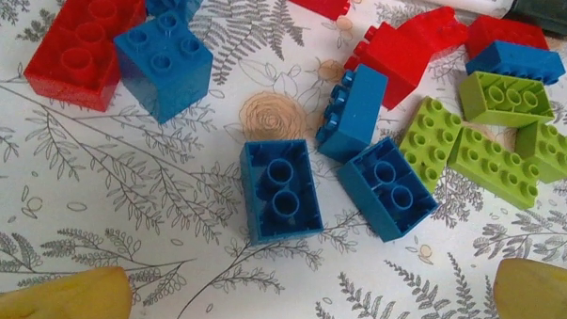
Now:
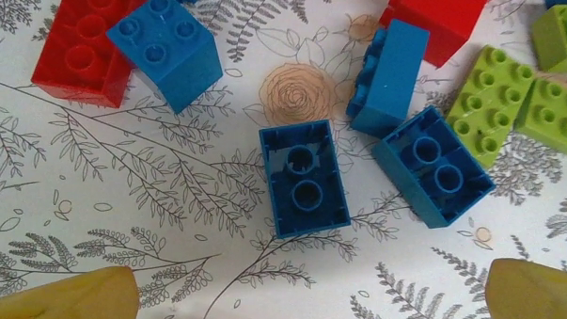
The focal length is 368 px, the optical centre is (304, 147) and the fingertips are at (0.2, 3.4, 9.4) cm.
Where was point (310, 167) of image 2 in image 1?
[289, 179]
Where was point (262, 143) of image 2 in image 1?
[248, 154]
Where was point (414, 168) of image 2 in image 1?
[375, 187]
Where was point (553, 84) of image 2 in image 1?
[475, 131]
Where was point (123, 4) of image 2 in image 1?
[123, 18]
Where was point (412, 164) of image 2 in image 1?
[373, 183]
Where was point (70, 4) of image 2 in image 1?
[71, 10]
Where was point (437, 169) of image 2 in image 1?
[393, 189]
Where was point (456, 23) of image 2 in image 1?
[407, 74]
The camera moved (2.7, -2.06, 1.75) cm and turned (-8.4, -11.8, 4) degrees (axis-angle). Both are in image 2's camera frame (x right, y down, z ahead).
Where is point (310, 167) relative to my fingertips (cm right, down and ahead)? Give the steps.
Same point in image 1: (289, 179)
Lens distortion: small
With the camera's turn undone = (289, 179) rotated by (8.4, 11.8, -4) degrees = (366, 123)
Shift in x = 366 - 310 = 56 px
Pixels from centre = 366 - 304 = 62 px
Depth = (focal length * move right - pixels from centre * move ahead) / shift = (368 * 2.7 - 62 * 1.75) / 56 = (993.6 - 108.5) / 56 = 885.1 / 56 = 15.8 cm
Right of the camera = (x - centre x) * depth / focal length = (310 - 304) * 15.8 / 368 = 0.3 cm
Down from the camera = (y - centre y) * depth / focal length = (167 - 147) * 15.8 / 368 = 0.9 cm
From the fingertips = (right, down, depth) - fingertips = (0.3, 0.9, 15.8) - (0.2, 3.4, 9.4) = (0.1, -2.5, 6.4) cm
Between the fingers? no
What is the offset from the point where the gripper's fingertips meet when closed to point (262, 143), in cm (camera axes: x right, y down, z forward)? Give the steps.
Same point in image 1: (248, 154)
Lens distortion: small
With the camera's turn undone = (248, 154) rotated by (8.4, 11.8, -4) degrees = (323, 101)
Shift in x = 323 - 262 = 61 px
Pixels from centre = 323 - 304 = 19 px
Depth = (focal length * move right - pixels from centre * move ahead) / shift = (368 * 2.7 - 19 * 1.75) / 61 = (993.6 - 33.25) / 61 = 960.35 / 61 = 15.7 cm
Right of the camera = (x - centre x) * depth / focal length = (262 - 304) * 15.7 / 368 = -1.8 cm
Down from the camera = (y - centre y) * depth / focal length = (143 - 147) * 15.7 / 368 = -0.2 cm
From the fingertips = (right, down, depth) - fingertips = (-1.8, -0.2, 15.7) - (0.2, 3.4, 9.4) = (-2.0, -3.6, 6.3) cm
Between the fingers? no
